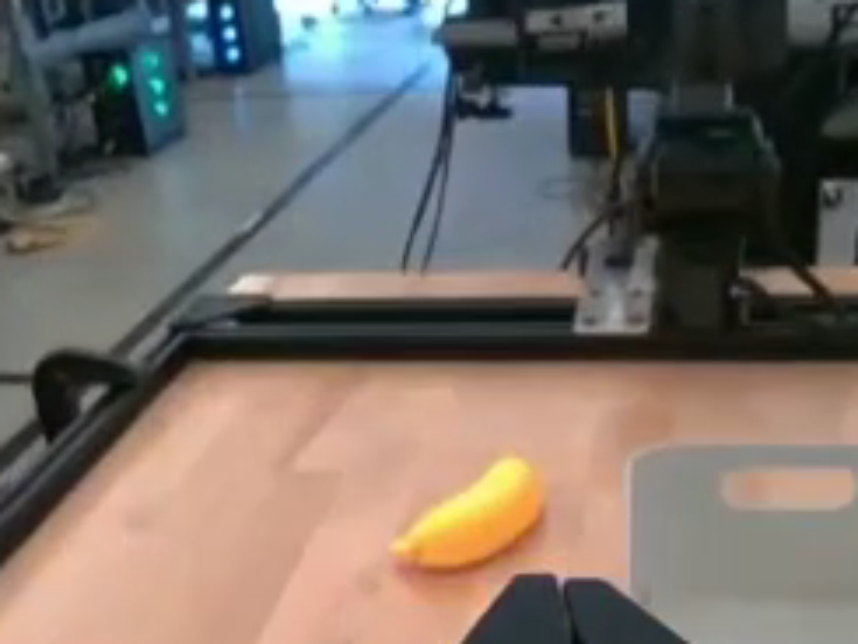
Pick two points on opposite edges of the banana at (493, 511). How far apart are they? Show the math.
Actual size ≈ 8.1 cm
Edge pixels: (414, 568), (542, 477)
Size in the image = √((542 - 414)² + (568 - 477)²) = 157 px
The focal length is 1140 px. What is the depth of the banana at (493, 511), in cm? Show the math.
Depth = focal length × actual size / size in the image = 1140 × 8.1 / 157 = 58.8 cm
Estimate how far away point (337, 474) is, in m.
0.641
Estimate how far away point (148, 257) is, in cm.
331.4
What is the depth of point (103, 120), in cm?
421.4
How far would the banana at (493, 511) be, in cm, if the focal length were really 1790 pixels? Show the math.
Depth = focal length × actual size / size in the image = 1790 × 8.1 / 157 = 92.4 cm
